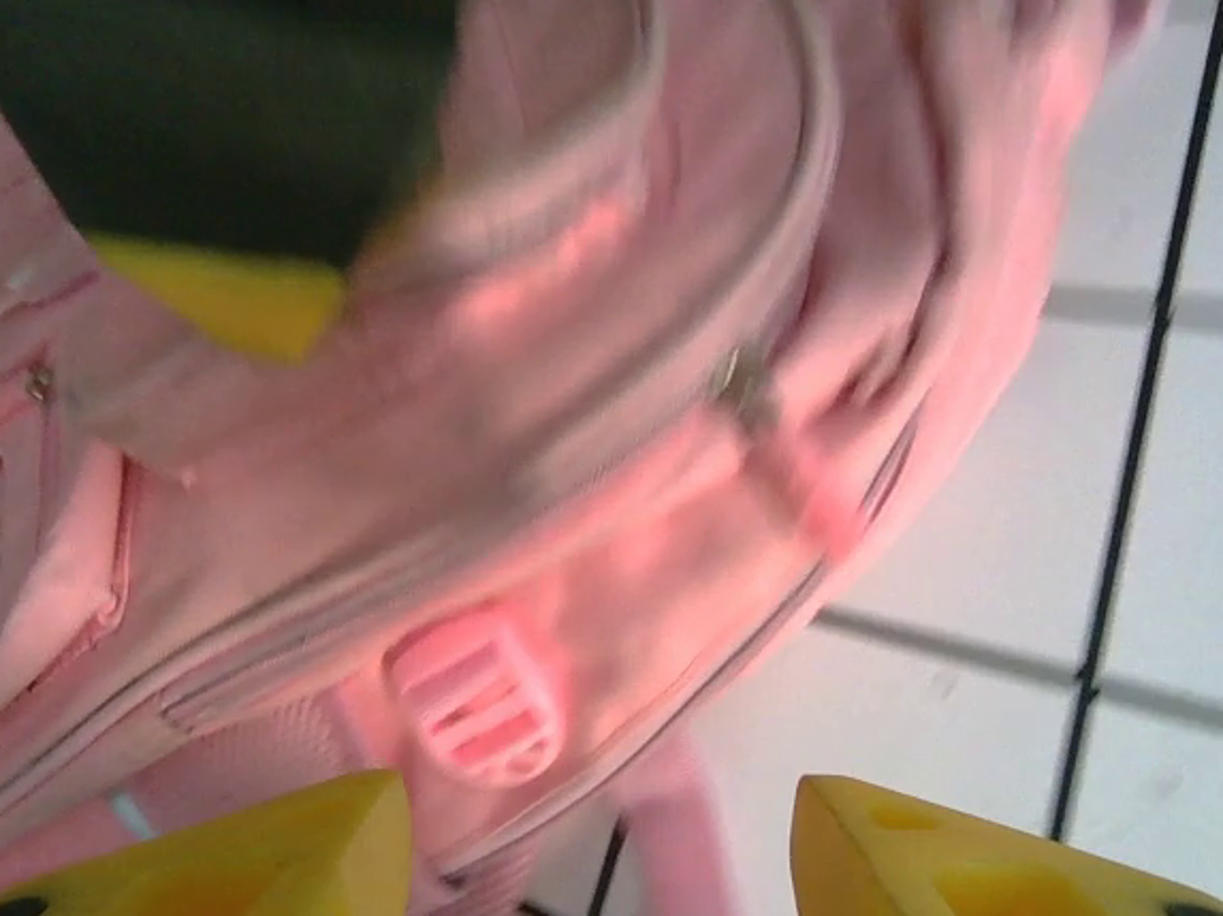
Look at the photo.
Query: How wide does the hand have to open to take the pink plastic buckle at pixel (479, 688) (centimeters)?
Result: 3.4 centimeters
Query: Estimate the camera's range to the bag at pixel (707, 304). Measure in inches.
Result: 5.9 inches
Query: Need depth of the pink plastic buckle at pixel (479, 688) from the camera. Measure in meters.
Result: 0.173 meters
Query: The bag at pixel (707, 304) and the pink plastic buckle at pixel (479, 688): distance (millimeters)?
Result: 88 millimeters
